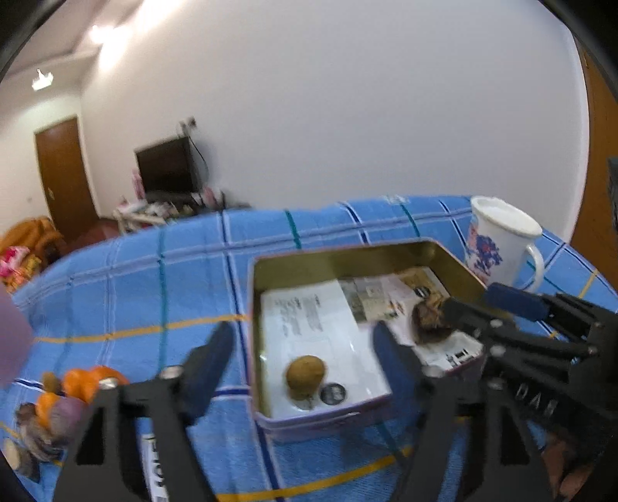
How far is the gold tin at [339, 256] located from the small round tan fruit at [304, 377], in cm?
about 12.9 centimetres

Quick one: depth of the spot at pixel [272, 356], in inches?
about 7.1 inches

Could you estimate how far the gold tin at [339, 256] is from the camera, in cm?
about 23.4 centimetres

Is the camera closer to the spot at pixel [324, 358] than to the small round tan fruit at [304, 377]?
no

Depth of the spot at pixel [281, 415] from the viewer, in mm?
about 138 millimetres

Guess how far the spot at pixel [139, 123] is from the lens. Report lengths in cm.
about 153.5 centimetres

